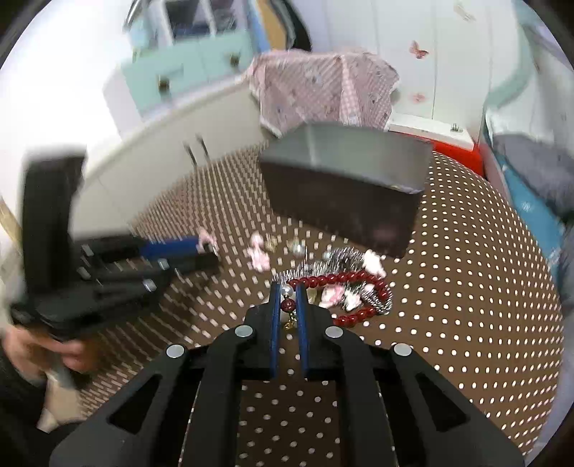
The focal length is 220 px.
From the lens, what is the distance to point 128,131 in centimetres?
75.1

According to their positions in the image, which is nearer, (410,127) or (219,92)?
(219,92)

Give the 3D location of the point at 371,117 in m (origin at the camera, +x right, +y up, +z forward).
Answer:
(0.454, 0.619, 0.999)

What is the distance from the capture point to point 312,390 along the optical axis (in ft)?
0.367

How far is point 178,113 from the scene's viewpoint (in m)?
0.664

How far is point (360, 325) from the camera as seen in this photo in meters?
0.136

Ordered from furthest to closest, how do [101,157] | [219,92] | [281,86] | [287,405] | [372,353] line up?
[281,86], [219,92], [101,157], [287,405], [372,353]

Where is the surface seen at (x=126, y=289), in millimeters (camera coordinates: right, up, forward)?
(-88, -30, 97)

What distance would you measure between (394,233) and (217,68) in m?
1.085

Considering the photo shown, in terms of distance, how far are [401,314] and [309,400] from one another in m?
0.085

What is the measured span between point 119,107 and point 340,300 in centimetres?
109.8

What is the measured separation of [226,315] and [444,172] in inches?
11.74

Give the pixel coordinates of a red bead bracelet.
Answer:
[344, 284]

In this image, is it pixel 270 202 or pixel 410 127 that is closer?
pixel 270 202

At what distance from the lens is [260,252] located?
19.5cm

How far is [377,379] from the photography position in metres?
0.059

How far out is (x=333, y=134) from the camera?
19.4cm

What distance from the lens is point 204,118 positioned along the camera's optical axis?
2.511 ft
